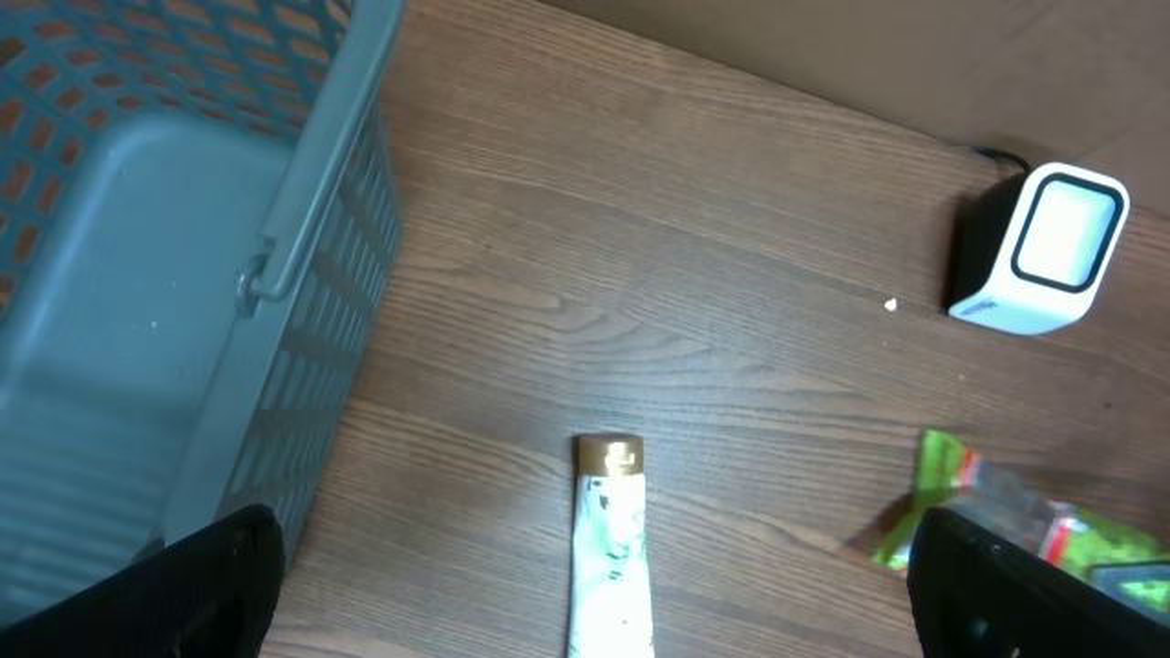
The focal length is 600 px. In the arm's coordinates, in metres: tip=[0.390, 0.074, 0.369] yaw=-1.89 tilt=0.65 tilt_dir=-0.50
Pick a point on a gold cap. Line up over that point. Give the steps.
Gold cap: pixel (607, 454)
Spot straight below the gripper: (519, 459)
Gap right in the image ≈ 0.063 m
Gap up in the image ≈ 0.005 m
Image right, in the arm's axes = (cos(yaw), sin(yaw)) = (cos(-1.89), sin(-1.89)) = (-0.314, -0.949)
Image up, in the arm's axes = (-sin(yaw), cos(yaw)) = (0.949, -0.314)
Move = gap right × image right + gap up × image up = 0.063 × (-0.314, -0.949) + 0.005 × (0.949, -0.314) = (-0.015, -0.061) m
Target = tip + move = (0.390, 0.074) + (-0.015, -0.061) = (0.375, 0.013) m
Length of the move = √((-0.015)² + (-0.061)²) = 0.063 m
Lined up before the move (within 0.02 m)? 0.063 ≥ 0.02, so no
